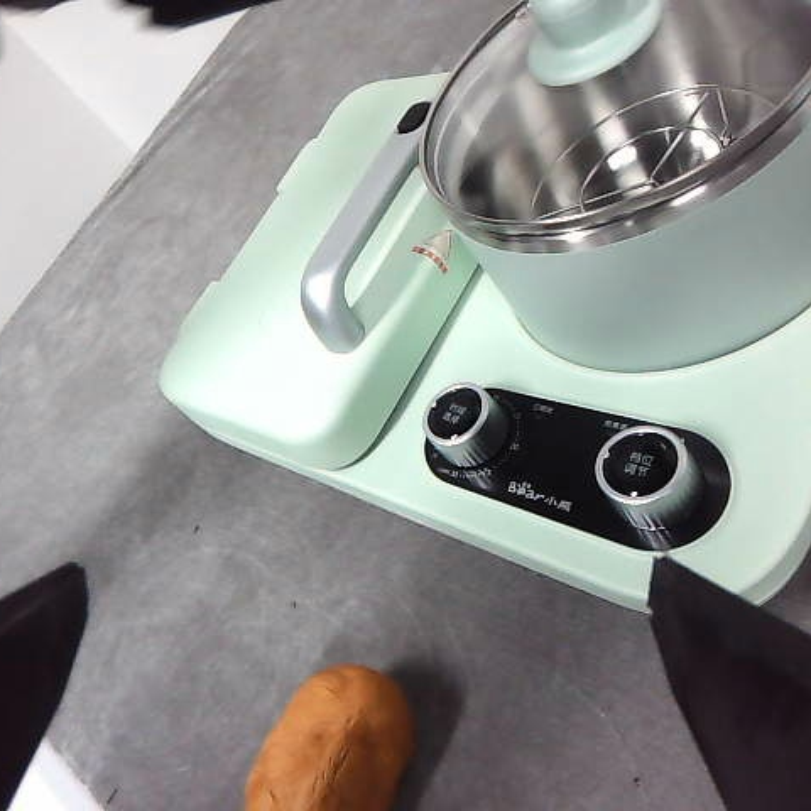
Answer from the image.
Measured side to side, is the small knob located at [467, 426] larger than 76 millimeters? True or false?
false
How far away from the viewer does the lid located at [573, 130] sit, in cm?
About 32.8 centimeters from the camera.
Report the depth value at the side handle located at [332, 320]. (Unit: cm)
Approximately 35.8 centimeters.
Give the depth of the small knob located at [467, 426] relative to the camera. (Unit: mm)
The small knob located at [467, 426] sits about 323 millimeters away.
